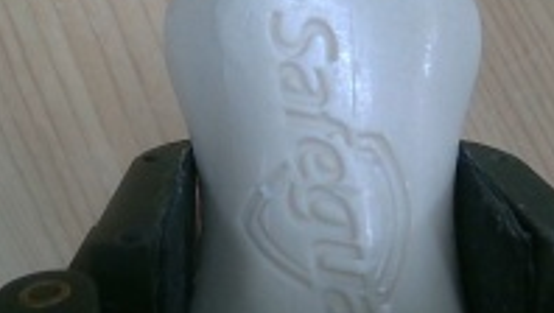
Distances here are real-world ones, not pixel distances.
| point column 384, row 65 ↔ point column 222, row 202 distance | 0.03 m |
| point column 384, row 65 camera depth | 0.08 m |
| point column 451, row 99 compared to point column 99, row 48, nearer | Point column 451, row 99 |
| point column 186, row 289 camera depth | 0.09 m |
